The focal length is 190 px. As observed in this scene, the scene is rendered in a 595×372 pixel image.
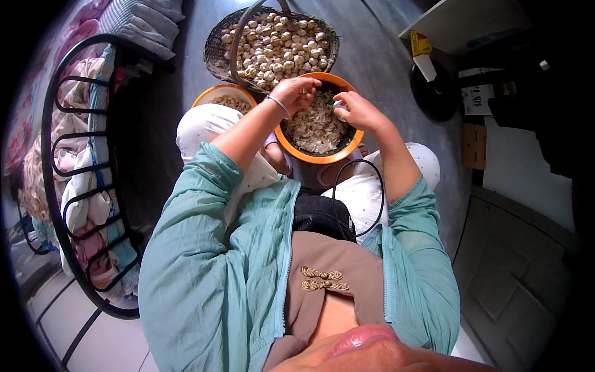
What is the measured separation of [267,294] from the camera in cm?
16.9

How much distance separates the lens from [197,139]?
33.5cm

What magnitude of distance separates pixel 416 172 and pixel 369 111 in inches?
6.23

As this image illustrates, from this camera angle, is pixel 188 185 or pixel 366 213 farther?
pixel 366 213

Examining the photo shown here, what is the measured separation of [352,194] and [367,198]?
1.55 inches

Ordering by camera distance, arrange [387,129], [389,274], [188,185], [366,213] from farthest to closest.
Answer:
[366,213], [387,129], [188,185], [389,274]

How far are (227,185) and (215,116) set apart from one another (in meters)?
0.157

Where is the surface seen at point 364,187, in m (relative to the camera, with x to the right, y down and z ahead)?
(0.162, -0.012, 0.433)

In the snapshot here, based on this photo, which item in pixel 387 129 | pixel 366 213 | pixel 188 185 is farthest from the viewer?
pixel 366 213

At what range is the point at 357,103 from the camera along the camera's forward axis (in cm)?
34.7

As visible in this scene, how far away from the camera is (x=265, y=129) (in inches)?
13.89

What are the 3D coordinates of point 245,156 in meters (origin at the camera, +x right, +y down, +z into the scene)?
(-0.098, -0.068, 0.348)

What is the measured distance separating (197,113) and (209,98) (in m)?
0.414

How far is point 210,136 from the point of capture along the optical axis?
1.121 ft

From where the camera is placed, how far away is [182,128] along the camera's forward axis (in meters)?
0.332

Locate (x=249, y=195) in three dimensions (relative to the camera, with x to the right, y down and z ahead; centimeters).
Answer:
(-10.0, 0.7, 39.8)

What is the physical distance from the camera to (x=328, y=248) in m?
0.279

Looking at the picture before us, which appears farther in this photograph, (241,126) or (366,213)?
(366,213)

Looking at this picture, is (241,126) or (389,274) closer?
(389,274)

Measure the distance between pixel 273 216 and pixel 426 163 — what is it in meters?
0.357

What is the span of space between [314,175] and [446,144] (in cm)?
73.6

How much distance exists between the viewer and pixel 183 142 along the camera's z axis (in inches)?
13.26

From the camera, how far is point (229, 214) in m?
0.400
